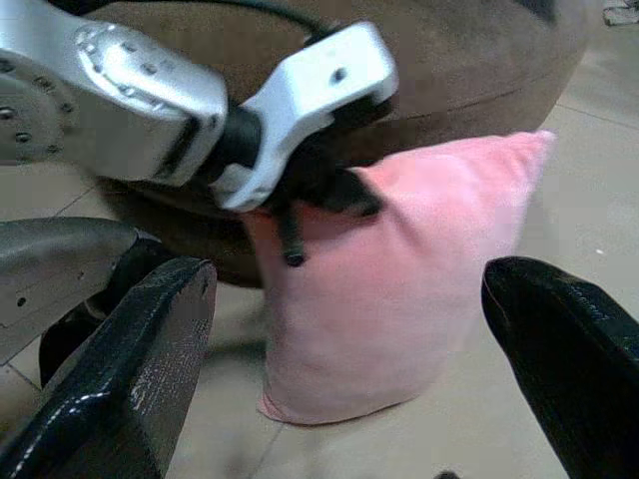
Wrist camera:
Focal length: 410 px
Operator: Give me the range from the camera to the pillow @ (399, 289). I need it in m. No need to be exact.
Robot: 0.36
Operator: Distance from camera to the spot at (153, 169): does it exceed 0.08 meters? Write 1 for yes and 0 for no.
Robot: 1
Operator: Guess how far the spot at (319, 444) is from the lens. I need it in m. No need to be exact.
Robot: 0.50
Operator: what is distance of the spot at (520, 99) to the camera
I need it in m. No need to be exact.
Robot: 0.44
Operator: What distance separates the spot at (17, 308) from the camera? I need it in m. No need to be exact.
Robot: 0.26
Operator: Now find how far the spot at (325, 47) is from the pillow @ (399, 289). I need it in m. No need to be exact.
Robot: 0.22
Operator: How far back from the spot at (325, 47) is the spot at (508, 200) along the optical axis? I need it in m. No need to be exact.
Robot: 0.15
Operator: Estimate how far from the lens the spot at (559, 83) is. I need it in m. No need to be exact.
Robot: 0.50
